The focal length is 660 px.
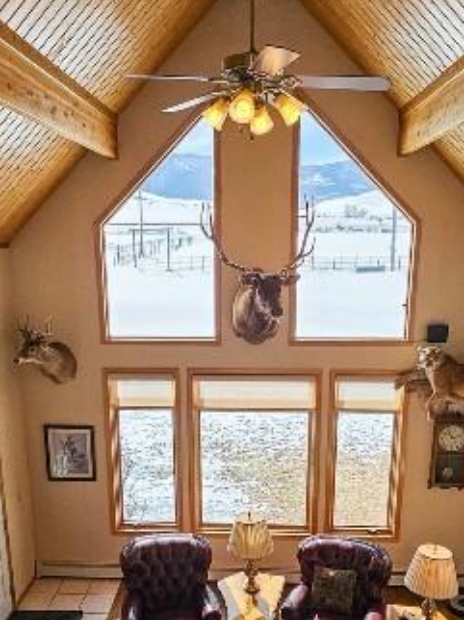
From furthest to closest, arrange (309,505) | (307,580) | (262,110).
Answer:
(309,505) > (307,580) > (262,110)

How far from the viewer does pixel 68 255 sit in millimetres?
7085

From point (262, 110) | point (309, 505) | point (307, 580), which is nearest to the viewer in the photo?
point (262, 110)

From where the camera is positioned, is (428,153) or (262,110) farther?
(428,153)

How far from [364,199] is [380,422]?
7.93 ft

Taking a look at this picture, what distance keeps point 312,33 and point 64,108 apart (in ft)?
9.67

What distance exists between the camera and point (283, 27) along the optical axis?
6.86m

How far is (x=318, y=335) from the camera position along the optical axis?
23.5ft

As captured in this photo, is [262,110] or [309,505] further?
[309,505]

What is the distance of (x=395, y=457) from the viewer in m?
7.27

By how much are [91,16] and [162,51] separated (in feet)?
6.62

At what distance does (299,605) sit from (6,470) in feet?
10.8

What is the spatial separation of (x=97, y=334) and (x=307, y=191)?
269 cm

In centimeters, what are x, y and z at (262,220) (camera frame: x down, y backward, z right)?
(-89, -703, 32)

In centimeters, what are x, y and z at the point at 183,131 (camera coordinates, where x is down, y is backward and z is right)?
(-176, -692, -49)

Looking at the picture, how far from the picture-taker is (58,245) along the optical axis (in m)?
7.08

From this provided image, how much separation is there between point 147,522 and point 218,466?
3.54 ft

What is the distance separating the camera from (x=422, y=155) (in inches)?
272

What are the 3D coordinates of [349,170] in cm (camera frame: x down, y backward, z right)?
(-140, -702, 121)

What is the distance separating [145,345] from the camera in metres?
7.18

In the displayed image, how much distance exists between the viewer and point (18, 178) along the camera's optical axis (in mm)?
5871

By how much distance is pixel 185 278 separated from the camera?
7.18 m

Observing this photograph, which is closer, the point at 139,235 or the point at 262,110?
the point at 262,110
